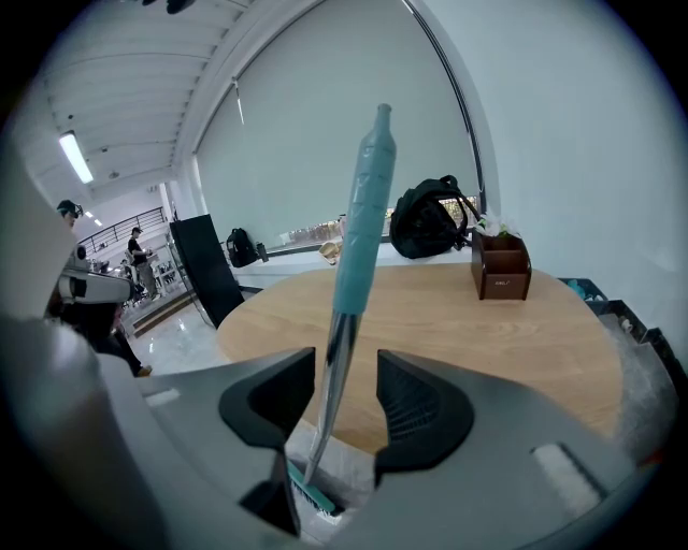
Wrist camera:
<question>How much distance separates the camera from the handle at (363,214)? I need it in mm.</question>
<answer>81</answer>
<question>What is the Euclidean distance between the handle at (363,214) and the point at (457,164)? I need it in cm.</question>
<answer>97.5</answer>
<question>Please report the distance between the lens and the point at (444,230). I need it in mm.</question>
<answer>638</answer>
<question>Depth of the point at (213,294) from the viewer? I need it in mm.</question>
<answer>1238</answer>
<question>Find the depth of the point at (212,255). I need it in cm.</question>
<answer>124.3</answer>
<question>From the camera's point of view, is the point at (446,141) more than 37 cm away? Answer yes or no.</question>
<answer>yes</answer>
